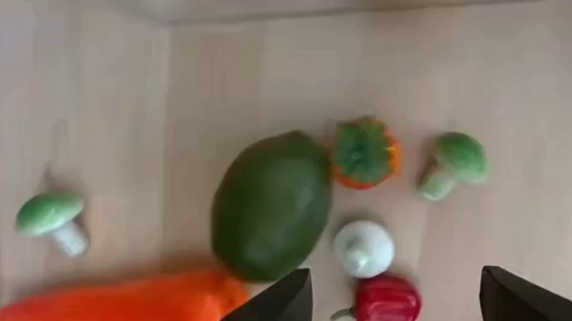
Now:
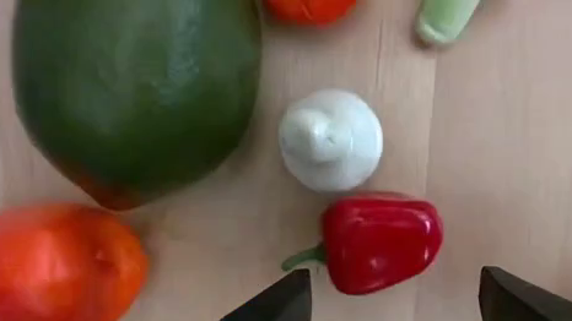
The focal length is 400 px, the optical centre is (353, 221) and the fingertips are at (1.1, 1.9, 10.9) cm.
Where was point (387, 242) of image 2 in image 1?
[390, 310]
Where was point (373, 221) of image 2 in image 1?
[383, 299]
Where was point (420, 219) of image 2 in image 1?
[409, 299]
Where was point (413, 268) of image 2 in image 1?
out of view
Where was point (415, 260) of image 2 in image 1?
out of view
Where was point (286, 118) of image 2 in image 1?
[340, 234]
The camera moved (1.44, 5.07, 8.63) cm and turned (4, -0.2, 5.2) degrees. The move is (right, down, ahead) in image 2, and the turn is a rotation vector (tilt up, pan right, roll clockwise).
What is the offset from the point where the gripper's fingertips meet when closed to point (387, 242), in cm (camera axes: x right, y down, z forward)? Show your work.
Match in image 1: (390, 310)
Lens distortion: small
Without the rotation = (390, 310) rotated by (-4, 0.2, -5.2) degrees = (401, 336)
Parallax in y = 336 - 242 = 94 px
Pixels from centre = 336 - 221 = 115 px
Depth = (focal length × move down - pixels from centre × move ahead) / parallax = (400 × 5.07 - 115 × 8.63) / 94 = (2028 - 992.45) / 94 = 1035.55 / 94 = 11.0 cm
Right of the camera = (x - centre x) × depth / focal length = (387 - 353) × 11.0 / 400 = 0.9 cm
Down from the camera = (y - centre y) × depth / focal length = (242 - 221) × 11.0 / 400 = 0.6 cm
From the fingertips = (right, down, depth) - fingertips = (0.9, 0.6, 11.0) - (1.1, 1.9, 10.9) = (-0.2, -1.3, 0.1) cm
Is that point where the fingertips would close? maybe
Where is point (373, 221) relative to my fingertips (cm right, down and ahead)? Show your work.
Match in image 1: (383, 299)
Lens distortion: small
Without the rotation = (383, 299) rotated by (-4, 0.2, -5.2) degrees = (393, 325)
Parallax in y = 325 - 221 = 104 px
Pixels from centre = 325 - 221 = 104 px
Depth = (focal length × move down - pixels from centre × move ahead) / parallax = (400 × 5.07 - 104 × 8.63) / 104 = (2028 - 897.52) / 104 = 1130.48 / 104 = 10.9 cm
Right of the camera = (x - centre x) × depth / focal length = (373 - 353) × 10.9 / 400 = 0.5 cm
Down from the camera = (y - centre y) × depth / focal length = (221 - 221) × 10.9 / 400 = 0.0 cm
From the fingertips = (right, down, depth) - fingertips = (0.5, 0.0, 10.9) - (1.1, 1.9, 10.9) = (-0.6, -1.9, 0.0) cm
Is that point where the fingertips would close? maybe
